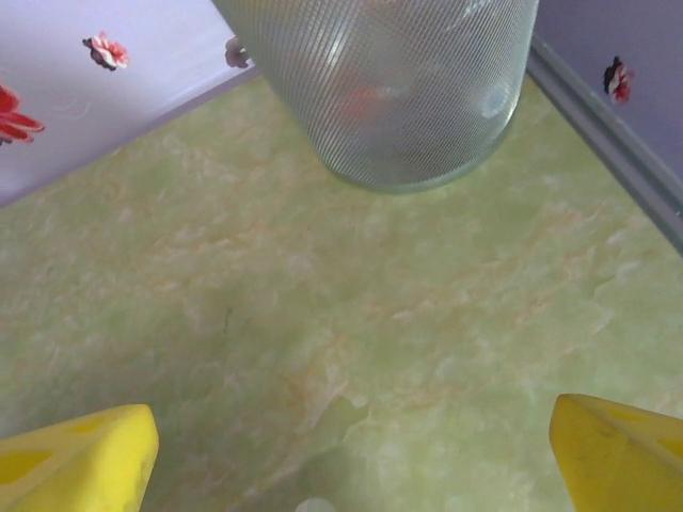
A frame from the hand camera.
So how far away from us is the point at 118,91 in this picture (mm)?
The camera is 507 millimeters from the point at 118,91.
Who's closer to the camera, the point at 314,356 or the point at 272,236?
The point at 314,356, I think.
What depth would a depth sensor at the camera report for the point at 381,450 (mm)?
310 millimeters from the camera.
